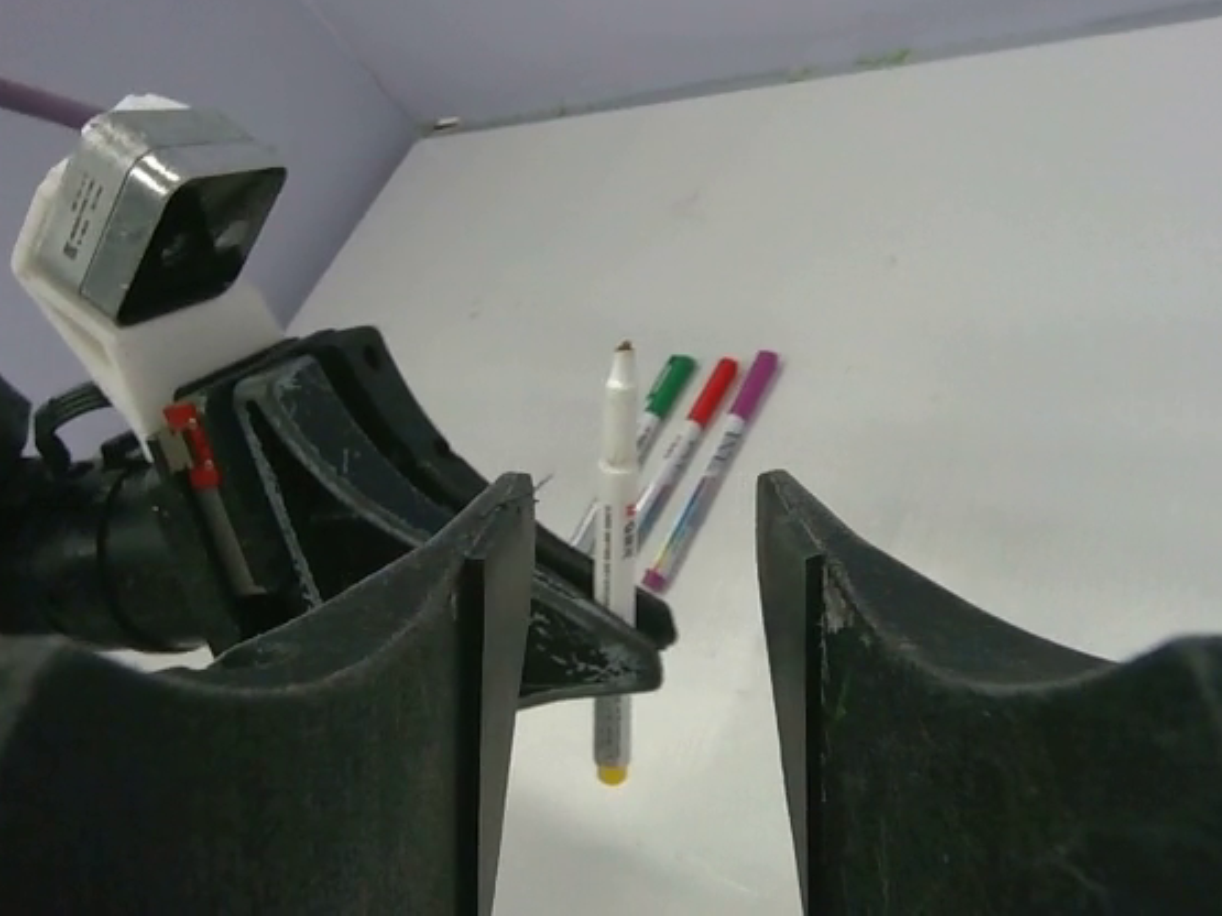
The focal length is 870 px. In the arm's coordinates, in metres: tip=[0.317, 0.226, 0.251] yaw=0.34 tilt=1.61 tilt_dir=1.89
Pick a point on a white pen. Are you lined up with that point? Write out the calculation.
White pen: at (615, 553)
Spot straight below the gripper: (962, 830)
Error right in the picture: about -0.038 m
Error up in the picture: about 0.027 m
Picture right, in the arm's axes = (cos(yaw), sin(yaw)) = (cos(0.34), sin(0.34)) = (0.943, 0.333)
Picture up, in the arm's axes = (-sin(yaw), cos(yaw)) = (-0.333, 0.943)
Move = error right * picture right + error up * picture up = -0.038 * (0.943, 0.333) + 0.027 * (-0.333, 0.943) = (-0.045, 0.013) m
Goal = tip + move = (0.317, 0.226) + (-0.045, 0.013) = (0.272, 0.239) m
Length of the move = sqrt((-0.045)^2 + 0.013^2) = 0.047 m
Lined up (within 0.02 m)? 0.047 >= 0.02, so no
